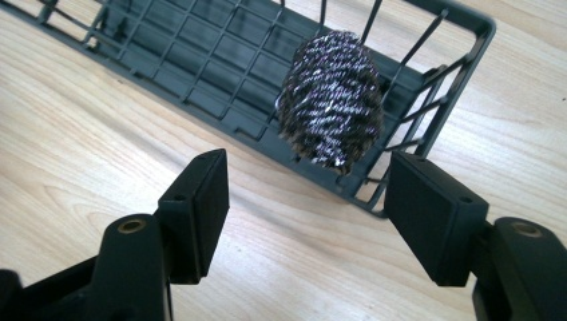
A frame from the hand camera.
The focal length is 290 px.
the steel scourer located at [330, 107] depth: 0.126m
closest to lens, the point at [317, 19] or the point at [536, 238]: the point at [536, 238]
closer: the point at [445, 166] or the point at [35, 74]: the point at [445, 166]
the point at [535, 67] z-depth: 0.208m
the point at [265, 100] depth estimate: 0.201m
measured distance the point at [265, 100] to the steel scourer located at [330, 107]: 0.084m
